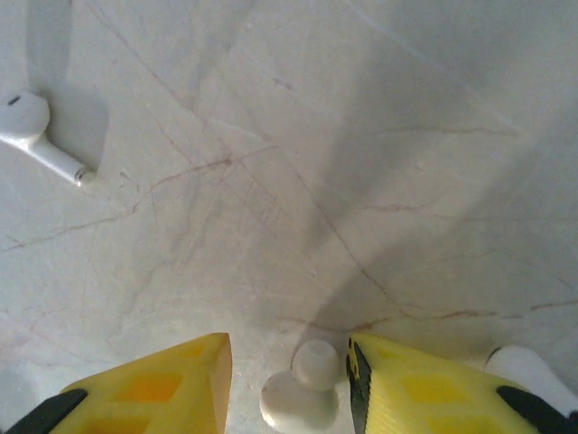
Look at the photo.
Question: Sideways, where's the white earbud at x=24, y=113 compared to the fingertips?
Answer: 7.4 cm to the left

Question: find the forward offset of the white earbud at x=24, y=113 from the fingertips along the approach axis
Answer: 3.3 cm

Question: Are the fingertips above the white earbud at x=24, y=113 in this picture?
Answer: no

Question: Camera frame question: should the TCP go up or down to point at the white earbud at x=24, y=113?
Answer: up

